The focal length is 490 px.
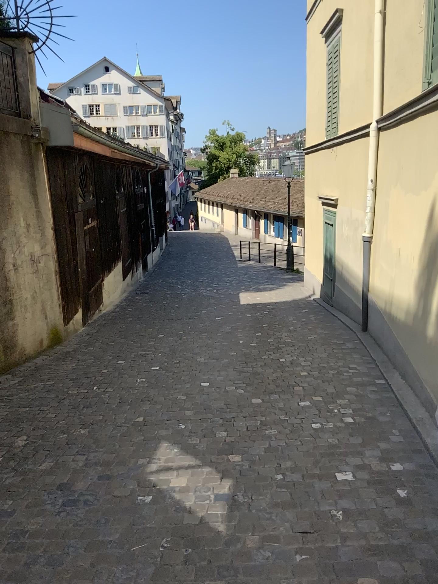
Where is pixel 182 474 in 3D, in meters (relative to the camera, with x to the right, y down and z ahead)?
(-0.23, 1.15, 3.03)

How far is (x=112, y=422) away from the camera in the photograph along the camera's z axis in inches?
159

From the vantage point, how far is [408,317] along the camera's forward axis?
449 cm

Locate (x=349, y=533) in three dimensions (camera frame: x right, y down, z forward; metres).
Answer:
(0.62, 1.18, 2.35)

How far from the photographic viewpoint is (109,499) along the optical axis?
110 inches

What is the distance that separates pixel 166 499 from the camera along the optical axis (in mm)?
2752

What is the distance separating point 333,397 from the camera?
431 centimetres

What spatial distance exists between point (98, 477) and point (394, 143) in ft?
13.4

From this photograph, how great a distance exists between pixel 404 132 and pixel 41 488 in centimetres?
422

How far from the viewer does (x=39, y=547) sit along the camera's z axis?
7.85 feet

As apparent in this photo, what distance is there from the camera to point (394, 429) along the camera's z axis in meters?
3.54

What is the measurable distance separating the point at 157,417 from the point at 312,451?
1.40 m

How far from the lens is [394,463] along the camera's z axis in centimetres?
303

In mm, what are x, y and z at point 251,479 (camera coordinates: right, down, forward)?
(187, 1138, 2934)

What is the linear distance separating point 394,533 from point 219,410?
2.01 meters

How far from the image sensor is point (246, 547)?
2287 mm
